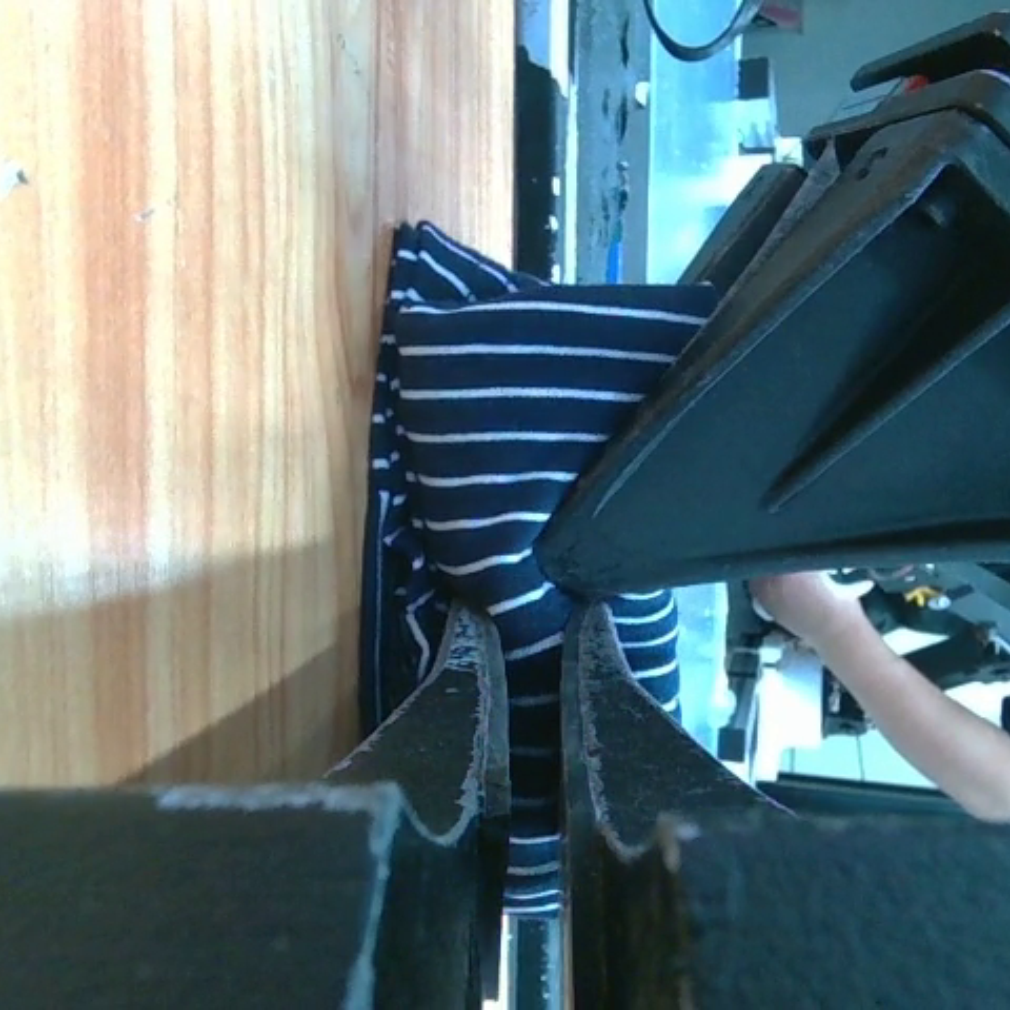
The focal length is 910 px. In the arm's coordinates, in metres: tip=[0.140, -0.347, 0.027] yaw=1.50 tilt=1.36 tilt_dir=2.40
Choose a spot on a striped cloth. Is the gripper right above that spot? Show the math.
Striped cloth: at (520, 367)
Spot straight below the gripper: (538, 620)
Offset right in the image ≈ -0.015 m
Offset up in the image ≈ 0.039 m
Image right, in the arm's axes = (cos(yaw), sin(yaw)) = (cos(1.50), sin(1.50)) = (0.071, 0.997)
Image up, in the arm's axes = (-sin(yaw), cos(yaw)) = (-0.997, 0.071)
Move = offset right × image right + offset up × image up = -0.015 × (0.071, 0.997) + 0.039 × (-0.997, 0.071) = (-0.040, -0.012) m
Goal = tip + move = (0.140, -0.347) + (-0.040, -0.012) = (0.100, -0.359) m
Length of the move = √((-0.040)² + (-0.012)²) = 0.042 m
Lined up (within 0.02 m)? 0.042 ≥ 0.02, so no
